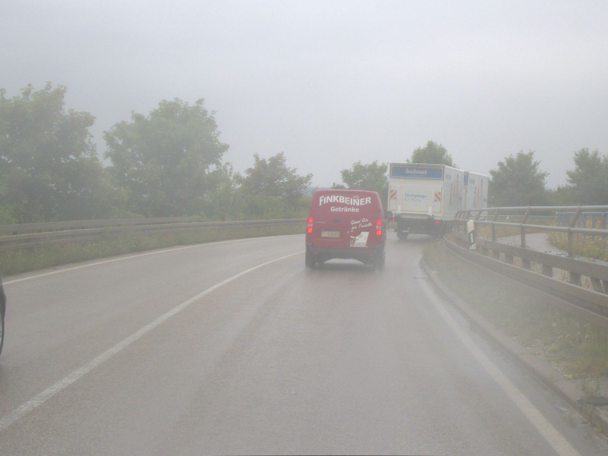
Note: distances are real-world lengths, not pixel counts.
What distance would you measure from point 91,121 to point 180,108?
53.3 ft

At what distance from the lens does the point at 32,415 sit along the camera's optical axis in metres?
9.64

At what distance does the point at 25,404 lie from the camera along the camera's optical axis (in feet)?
33.0

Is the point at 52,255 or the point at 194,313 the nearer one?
the point at 194,313

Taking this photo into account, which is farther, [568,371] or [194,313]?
[194,313]

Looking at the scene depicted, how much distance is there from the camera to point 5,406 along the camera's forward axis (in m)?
9.94

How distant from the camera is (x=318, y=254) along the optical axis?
98.3 feet

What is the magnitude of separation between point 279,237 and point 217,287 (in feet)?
110

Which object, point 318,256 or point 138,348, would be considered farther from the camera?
point 318,256

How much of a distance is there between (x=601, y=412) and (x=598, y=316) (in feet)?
9.88

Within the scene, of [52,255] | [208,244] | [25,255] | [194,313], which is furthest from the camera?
[208,244]

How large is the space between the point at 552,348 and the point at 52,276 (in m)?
15.0

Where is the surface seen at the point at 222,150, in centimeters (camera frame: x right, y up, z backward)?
(-363, 341, -5766)

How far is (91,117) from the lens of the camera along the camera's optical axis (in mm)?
43631

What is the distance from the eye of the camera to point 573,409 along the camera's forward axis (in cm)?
1004

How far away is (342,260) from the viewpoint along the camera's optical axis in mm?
29939

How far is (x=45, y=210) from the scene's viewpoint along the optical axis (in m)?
41.5

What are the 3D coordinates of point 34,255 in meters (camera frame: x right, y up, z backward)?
(-5.97, -0.61, -28.93)

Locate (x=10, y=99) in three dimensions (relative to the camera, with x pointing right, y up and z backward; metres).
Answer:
(-9.73, 4.22, -43.22)

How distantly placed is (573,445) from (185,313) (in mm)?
10642

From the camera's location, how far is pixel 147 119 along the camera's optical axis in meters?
56.6

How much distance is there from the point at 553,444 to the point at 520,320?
7192 millimetres

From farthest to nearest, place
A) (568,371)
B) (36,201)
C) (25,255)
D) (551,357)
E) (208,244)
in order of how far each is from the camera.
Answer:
(208,244) → (36,201) → (25,255) → (551,357) → (568,371)
